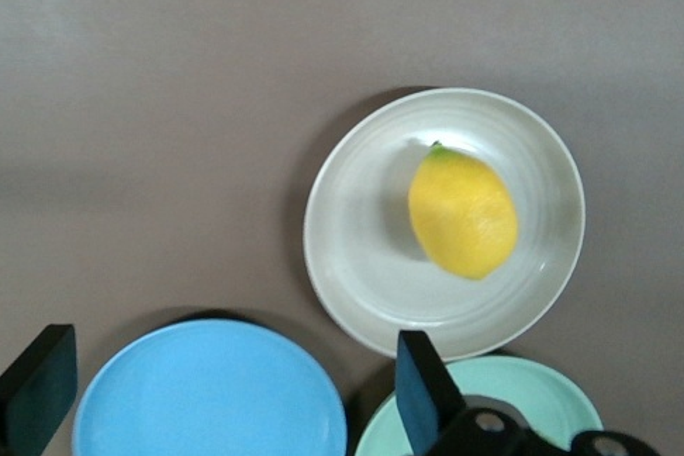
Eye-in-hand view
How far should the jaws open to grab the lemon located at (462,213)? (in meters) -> 0.072 meters
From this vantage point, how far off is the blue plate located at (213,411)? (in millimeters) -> 408 millimeters
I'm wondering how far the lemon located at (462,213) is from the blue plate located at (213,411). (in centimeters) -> 23.7 centimeters
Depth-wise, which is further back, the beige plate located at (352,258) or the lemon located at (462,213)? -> the beige plate
